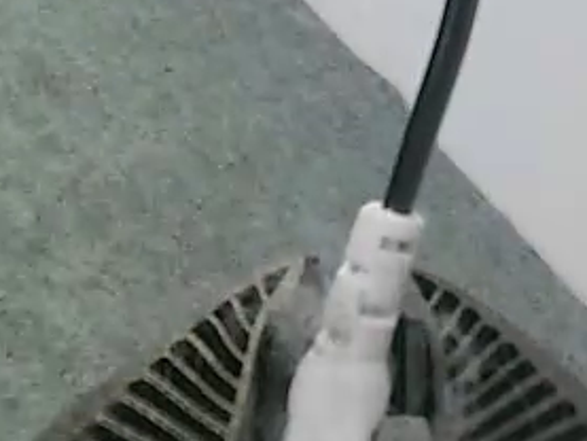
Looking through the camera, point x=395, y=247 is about 11.3 centimeters away.
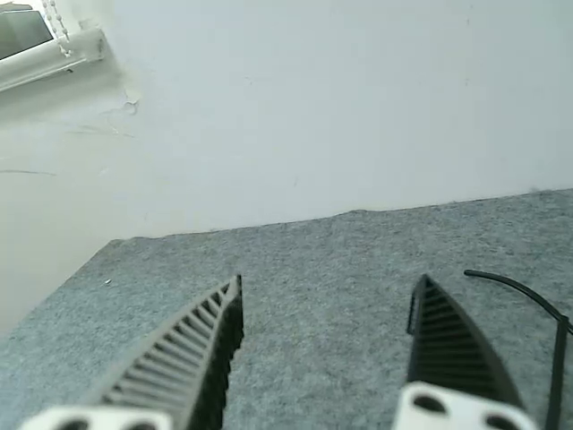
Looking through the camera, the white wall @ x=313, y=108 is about 42.7 centimeters away.
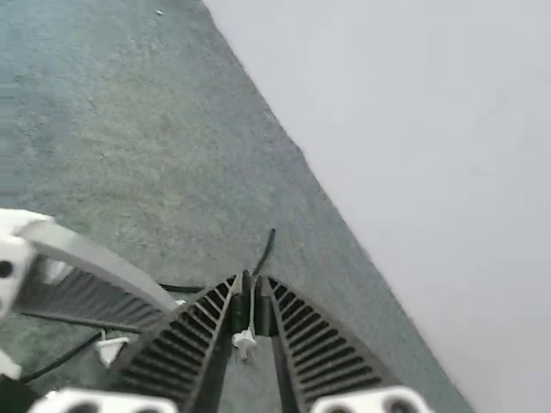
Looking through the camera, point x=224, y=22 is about 65.1 centimeters away.
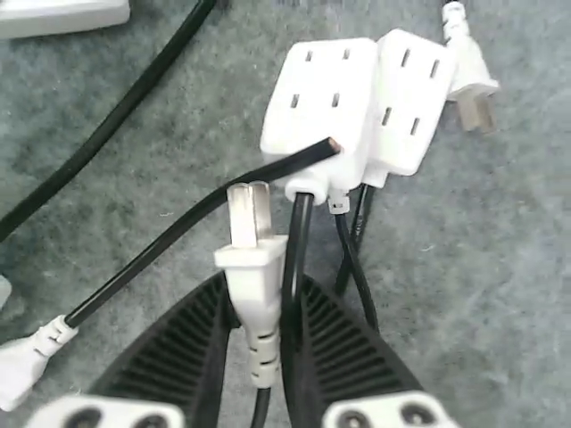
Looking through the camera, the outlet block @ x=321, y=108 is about 12.3 centimeters away.
